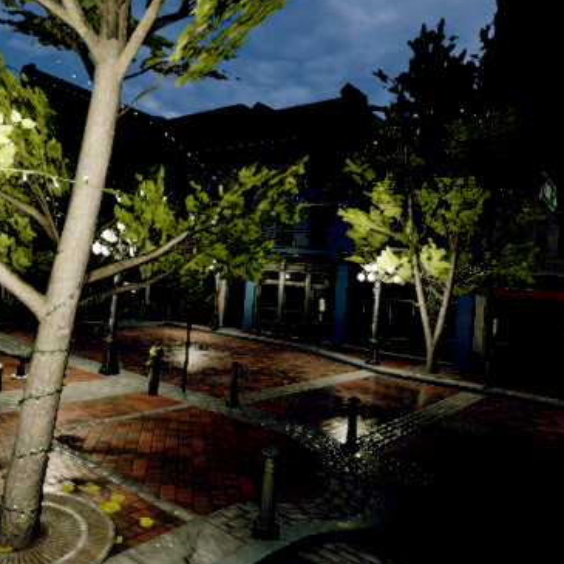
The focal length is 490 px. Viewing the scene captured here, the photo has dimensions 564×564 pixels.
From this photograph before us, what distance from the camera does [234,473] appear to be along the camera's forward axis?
6617 millimetres

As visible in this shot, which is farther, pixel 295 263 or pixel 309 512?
pixel 295 263

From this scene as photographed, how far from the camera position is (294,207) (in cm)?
537

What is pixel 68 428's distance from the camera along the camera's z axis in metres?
7.35

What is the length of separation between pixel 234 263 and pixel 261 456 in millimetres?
3668

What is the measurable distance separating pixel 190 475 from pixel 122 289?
112 inches

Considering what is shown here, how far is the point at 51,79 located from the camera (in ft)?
88.3

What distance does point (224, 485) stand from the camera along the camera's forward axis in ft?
20.2

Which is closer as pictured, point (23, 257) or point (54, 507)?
point (54, 507)

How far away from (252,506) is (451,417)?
732 centimetres

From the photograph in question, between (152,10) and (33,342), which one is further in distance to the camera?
(33,342)

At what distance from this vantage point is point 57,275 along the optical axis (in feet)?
13.2

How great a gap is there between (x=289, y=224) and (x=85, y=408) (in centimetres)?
1715

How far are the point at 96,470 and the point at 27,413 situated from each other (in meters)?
2.27

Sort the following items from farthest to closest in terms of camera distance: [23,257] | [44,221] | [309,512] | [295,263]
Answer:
[295,263]
[23,257]
[309,512]
[44,221]

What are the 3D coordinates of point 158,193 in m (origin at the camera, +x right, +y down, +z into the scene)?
(-1.54, -1.09, 5.89)

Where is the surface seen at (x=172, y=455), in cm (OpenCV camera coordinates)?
(-157, 242, 688)

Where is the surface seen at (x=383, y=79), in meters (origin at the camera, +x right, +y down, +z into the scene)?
(3.41, -7.02, 17.52)

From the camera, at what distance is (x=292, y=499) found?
6265 mm

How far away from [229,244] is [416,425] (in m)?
7.23

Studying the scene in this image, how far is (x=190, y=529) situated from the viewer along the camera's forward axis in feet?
16.3

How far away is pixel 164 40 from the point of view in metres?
5.73

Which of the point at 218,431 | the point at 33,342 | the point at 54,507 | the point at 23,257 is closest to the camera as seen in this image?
the point at 54,507
